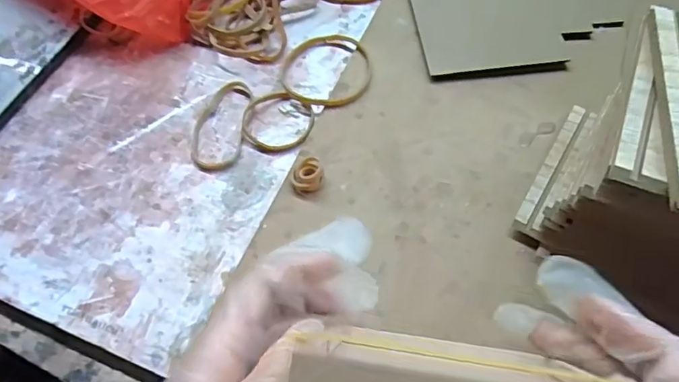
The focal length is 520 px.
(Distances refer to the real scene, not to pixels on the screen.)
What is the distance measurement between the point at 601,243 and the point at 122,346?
0.899ft

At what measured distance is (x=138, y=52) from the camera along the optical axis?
41.0 cm

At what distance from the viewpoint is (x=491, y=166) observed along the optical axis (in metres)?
0.35

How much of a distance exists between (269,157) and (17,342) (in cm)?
19.3

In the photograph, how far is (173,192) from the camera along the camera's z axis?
1.129ft

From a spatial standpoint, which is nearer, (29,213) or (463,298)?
(463,298)

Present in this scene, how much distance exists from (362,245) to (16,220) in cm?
23.5

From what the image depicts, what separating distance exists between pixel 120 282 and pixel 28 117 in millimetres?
158

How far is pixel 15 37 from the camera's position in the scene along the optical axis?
0.41 m

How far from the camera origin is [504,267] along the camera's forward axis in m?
0.31

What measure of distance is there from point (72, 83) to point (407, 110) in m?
0.26

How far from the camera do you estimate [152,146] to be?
1.181 feet

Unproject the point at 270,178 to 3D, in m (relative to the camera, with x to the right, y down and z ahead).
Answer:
(-0.047, -0.008, 0.350)

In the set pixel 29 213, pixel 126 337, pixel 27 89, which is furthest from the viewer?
pixel 27 89

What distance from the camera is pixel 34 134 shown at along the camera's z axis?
37.3cm

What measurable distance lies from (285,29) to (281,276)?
0.25 meters

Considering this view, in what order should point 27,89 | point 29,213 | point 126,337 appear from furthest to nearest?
1. point 27,89
2. point 29,213
3. point 126,337

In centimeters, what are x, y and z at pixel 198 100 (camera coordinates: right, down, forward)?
(-10.4, -6.6, 37.9)

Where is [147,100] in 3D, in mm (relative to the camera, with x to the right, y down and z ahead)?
(-142, -67, 381)

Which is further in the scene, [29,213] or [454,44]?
[454,44]

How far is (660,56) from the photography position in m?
0.23

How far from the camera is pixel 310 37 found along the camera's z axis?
40.5 cm

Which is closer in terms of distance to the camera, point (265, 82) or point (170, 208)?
point (170, 208)
